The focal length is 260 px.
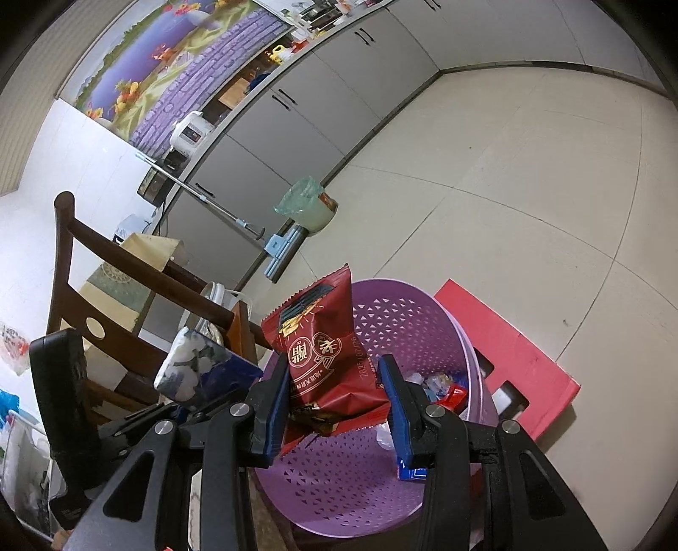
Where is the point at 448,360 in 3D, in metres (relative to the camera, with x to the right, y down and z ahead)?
(0.136, 0.081, 0.281)

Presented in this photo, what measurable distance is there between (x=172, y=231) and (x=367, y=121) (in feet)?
4.657

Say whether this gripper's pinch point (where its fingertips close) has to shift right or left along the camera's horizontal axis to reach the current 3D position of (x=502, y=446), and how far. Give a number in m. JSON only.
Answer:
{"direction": "right", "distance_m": 0.048}

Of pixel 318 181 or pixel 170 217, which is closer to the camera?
pixel 170 217

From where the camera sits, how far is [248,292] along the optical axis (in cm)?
157.3

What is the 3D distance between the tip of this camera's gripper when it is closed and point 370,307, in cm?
13.1

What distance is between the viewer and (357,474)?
0.250 meters

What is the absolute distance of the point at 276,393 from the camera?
84 millimetres

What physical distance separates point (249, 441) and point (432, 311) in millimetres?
178

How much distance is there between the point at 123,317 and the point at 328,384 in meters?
0.787

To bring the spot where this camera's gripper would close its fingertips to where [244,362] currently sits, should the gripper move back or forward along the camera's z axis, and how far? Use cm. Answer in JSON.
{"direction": "forward", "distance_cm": 5.7}

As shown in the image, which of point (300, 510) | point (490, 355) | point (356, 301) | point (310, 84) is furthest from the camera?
point (310, 84)

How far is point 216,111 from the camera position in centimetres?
148.5

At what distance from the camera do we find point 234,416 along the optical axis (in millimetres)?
71

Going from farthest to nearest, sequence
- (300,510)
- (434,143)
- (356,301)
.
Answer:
(434,143) → (356,301) → (300,510)

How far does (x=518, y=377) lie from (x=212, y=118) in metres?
2.230

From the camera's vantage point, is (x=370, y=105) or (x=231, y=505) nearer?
(x=231, y=505)

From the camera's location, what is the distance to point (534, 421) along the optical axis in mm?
235

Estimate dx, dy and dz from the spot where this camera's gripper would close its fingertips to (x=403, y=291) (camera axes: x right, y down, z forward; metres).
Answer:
(0.057, -0.038, 0.082)

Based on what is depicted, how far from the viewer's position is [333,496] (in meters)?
0.190

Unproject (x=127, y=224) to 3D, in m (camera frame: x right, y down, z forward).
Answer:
(-1.497, -0.493, 1.401)

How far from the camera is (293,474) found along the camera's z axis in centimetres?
19.9

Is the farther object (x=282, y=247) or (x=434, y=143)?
(x=282, y=247)

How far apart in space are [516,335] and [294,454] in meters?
0.335

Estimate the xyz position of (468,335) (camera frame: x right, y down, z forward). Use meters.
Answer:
(0.213, 0.068, 0.371)

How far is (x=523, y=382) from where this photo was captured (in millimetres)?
274

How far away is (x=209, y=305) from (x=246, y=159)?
1.266 m
